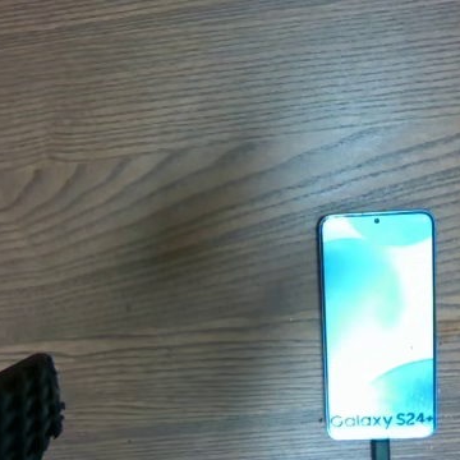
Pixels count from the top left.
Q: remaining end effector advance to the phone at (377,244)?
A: 17.0 cm
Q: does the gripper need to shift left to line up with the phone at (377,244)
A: no
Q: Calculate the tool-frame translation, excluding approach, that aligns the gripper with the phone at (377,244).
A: 7.7 cm right, 5.6 cm down
